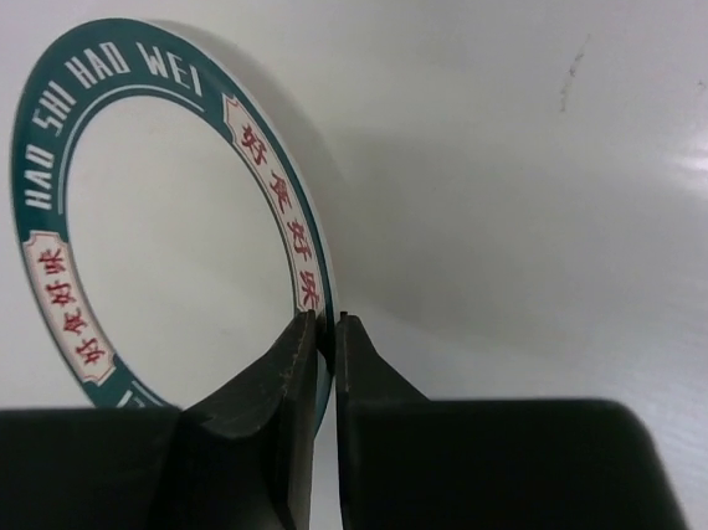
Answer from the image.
Roughly how far is the point at <394, 111> from the point at <531, 188> in the actual scene? Roughly is fine.
4 cm
Can you see the lettered plate?
Yes
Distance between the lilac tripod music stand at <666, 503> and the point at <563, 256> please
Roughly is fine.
I can't spot any lilac tripod music stand.
What is the distance between the point at <470, 385> and the point at <612, 335>, measured point to point? Roughly is fine.
4 cm
